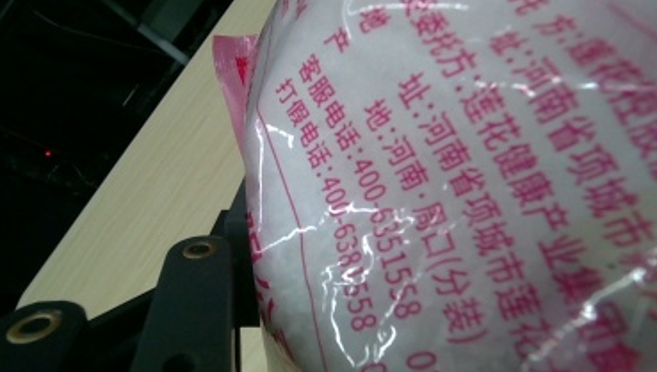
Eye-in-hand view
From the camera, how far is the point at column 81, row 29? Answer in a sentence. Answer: Looking through the camera, the point at column 81, row 29 is about 60.7 inches away.
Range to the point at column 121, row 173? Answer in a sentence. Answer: Measured from the camera, the point at column 121, row 173 is 17.4 inches away.
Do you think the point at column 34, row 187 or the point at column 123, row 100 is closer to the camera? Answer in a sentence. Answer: Between the point at column 34, row 187 and the point at column 123, row 100, the lens is nearest to the point at column 34, row 187.
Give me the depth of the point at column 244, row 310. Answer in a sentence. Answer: In this image, the depth of the point at column 244, row 310 is roughly 3.4 inches.
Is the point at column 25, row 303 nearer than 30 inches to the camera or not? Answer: yes
